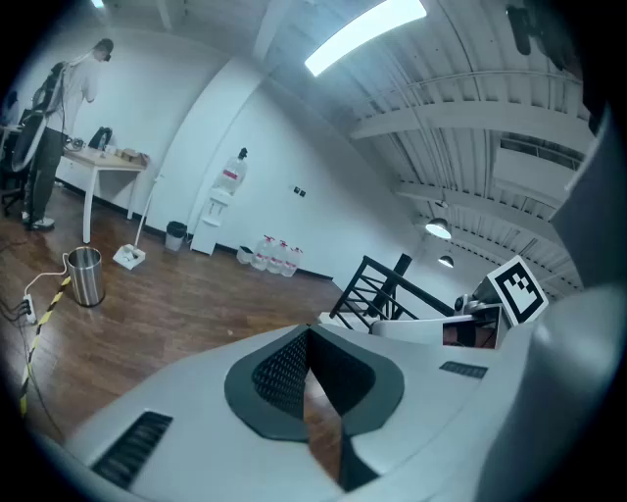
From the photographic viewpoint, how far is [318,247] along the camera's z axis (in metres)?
2.94

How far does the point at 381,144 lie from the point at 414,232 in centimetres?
378.1

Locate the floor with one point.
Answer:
(162, 294)

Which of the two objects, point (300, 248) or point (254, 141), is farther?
point (300, 248)

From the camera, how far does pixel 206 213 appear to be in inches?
62.95

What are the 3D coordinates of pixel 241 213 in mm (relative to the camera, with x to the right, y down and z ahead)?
(-1011, -470, 2050)

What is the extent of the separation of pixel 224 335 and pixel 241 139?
2.26 m

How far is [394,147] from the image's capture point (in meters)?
2.31

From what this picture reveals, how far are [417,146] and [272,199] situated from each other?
8.644ft

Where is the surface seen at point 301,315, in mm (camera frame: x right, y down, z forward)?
(-104, 844, 1672)

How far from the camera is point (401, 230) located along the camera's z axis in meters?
4.28

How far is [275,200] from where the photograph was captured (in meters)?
2.22

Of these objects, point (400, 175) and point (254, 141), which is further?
point (400, 175)

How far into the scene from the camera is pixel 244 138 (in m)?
1.67

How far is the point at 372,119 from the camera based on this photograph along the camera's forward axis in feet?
5.97

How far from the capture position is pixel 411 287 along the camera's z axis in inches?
54.52

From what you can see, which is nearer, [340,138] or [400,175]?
[340,138]

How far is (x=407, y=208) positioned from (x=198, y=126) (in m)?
5.12
